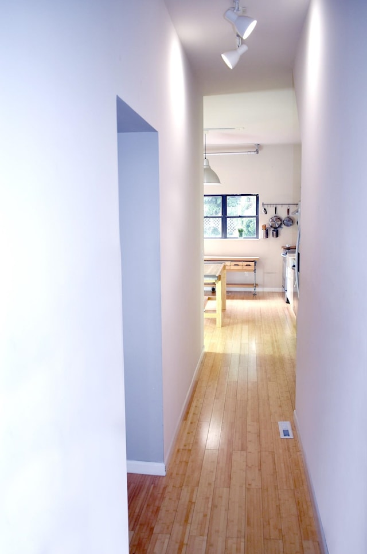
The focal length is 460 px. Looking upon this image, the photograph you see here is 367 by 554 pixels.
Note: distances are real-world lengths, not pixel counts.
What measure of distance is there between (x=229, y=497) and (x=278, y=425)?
93 centimetres

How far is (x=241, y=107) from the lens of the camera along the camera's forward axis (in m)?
5.22

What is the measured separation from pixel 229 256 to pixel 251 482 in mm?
6630

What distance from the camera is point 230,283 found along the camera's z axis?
30.1ft

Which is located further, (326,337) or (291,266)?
(291,266)

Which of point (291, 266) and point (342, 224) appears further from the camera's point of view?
point (291, 266)

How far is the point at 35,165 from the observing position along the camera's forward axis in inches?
41.4

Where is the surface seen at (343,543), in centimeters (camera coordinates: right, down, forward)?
(57, 95, 162)

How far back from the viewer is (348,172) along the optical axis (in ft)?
5.37

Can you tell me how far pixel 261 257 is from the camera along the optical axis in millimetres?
8969

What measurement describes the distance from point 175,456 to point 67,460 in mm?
1784

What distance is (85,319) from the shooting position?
54.3 inches

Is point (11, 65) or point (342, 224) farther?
point (342, 224)

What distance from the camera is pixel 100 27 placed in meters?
1.49

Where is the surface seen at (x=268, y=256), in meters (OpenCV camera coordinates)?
(1.67, -0.39, 8.93)

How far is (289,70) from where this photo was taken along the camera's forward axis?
151 inches

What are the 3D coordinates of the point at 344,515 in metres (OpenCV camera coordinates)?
(0.57, 0.85, 1.62)

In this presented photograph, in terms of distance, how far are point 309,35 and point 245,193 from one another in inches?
246

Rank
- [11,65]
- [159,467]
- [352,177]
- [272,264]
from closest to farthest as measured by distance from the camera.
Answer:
[11,65]
[352,177]
[159,467]
[272,264]

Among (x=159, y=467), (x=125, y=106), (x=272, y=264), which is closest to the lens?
(x=125, y=106)

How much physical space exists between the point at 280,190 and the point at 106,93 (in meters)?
7.53

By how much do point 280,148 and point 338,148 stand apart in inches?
279

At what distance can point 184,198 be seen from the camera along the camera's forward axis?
3434 mm
